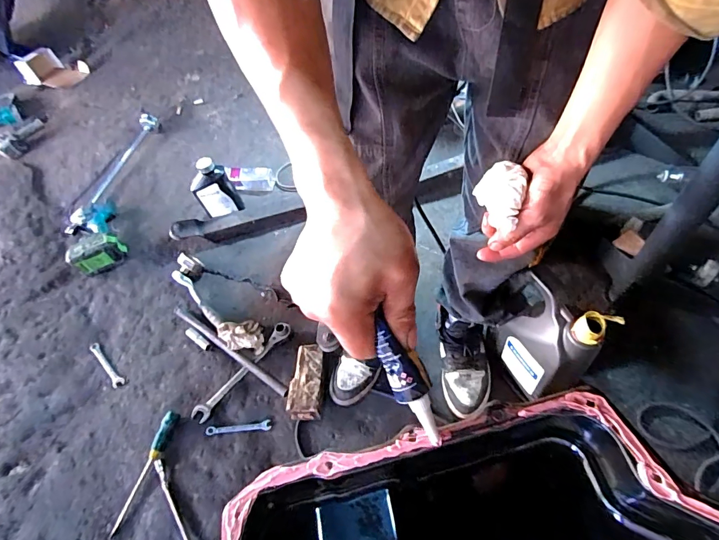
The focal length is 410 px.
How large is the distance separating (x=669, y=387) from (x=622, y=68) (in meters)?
0.850

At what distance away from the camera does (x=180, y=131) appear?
1725mm

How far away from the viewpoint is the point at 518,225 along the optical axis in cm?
42.4

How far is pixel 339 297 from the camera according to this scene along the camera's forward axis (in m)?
0.247

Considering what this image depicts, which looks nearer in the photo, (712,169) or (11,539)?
(712,169)

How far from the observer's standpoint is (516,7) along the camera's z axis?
1.139ft

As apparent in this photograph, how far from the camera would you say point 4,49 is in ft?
6.896

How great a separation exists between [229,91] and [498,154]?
5.358ft

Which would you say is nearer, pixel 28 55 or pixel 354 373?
pixel 354 373

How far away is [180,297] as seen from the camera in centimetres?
118.6

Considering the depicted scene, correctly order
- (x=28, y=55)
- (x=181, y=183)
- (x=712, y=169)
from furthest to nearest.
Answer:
(x=28, y=55)
(x=181, y=183)
(x=712, y=169)

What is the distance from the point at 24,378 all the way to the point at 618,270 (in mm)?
1504

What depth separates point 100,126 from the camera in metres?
1.838

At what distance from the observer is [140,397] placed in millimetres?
1003

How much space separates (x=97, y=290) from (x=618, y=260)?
4.747ft

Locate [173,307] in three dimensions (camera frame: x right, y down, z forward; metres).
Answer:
(-0.509, 0.104, 1.159)

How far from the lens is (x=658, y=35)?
0.970 feet

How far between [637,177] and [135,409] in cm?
154.5

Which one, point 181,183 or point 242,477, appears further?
point 181,183

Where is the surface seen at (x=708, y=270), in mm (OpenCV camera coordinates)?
(845, 2, 941)

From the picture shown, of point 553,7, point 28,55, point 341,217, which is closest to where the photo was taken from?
point 341,217

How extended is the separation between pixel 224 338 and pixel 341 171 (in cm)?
85.2

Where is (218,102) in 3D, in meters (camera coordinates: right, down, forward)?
(-0.603, -0.720, 1.785)
